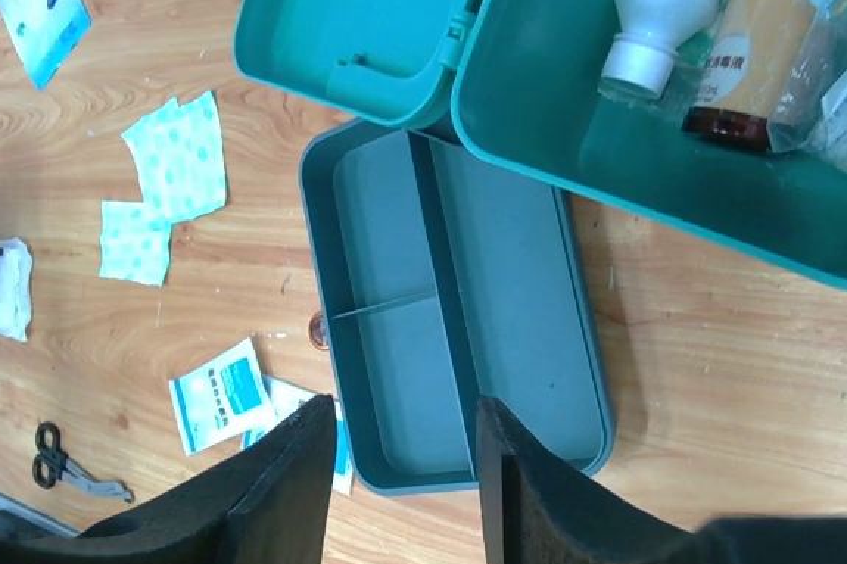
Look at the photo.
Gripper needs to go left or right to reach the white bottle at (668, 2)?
Right

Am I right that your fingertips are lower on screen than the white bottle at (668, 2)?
Yes

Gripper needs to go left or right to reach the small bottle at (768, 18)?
Right

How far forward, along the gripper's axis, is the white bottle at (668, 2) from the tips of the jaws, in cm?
18.7 centimetres

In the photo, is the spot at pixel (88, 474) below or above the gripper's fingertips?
Below

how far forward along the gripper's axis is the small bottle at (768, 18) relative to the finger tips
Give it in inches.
6.3 inches

